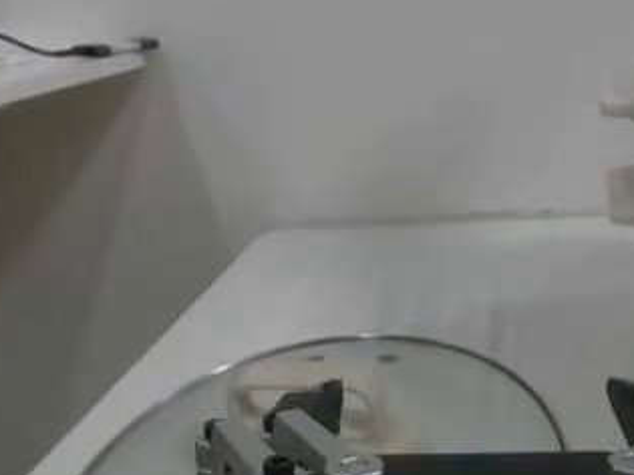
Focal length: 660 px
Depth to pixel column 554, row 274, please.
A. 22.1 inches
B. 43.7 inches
A
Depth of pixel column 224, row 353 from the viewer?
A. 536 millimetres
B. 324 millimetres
A
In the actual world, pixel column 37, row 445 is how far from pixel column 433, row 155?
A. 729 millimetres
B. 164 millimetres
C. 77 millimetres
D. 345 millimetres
A
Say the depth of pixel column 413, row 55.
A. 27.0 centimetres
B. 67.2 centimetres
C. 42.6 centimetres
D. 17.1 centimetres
B
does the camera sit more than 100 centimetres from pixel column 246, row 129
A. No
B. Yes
A
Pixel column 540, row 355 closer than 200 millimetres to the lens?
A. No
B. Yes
A
